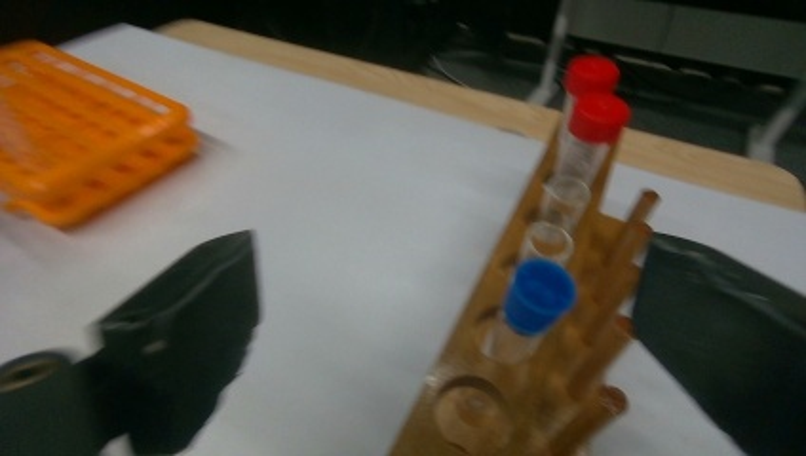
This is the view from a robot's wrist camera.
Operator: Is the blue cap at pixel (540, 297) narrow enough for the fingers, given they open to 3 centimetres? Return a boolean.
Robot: True
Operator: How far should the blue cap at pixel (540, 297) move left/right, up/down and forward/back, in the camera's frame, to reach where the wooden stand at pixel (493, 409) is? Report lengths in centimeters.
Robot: Left by 0.9 centimetres / down by 3.7 centimetres / forward by 1.7 centimetres.
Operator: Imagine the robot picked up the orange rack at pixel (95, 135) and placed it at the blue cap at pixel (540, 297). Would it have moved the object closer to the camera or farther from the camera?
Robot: Closer.
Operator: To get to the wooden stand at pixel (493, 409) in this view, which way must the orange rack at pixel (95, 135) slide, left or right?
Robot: Right.
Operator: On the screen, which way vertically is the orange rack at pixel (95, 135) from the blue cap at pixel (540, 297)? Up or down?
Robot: Up.
